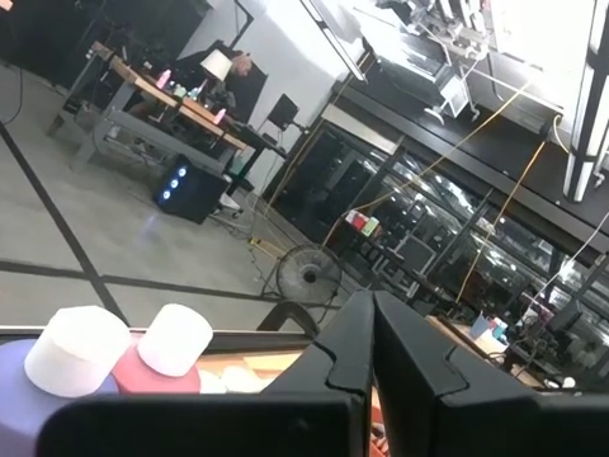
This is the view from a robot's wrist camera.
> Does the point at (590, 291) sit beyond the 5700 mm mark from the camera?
no
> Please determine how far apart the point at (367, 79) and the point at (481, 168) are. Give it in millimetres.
around 1745 mm
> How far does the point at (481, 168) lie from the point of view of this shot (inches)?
around 162.5 in
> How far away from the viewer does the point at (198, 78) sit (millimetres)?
around 3549 mm
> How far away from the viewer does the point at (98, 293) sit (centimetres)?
around 198.6 cm
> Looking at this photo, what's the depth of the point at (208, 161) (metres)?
around 3.663 m
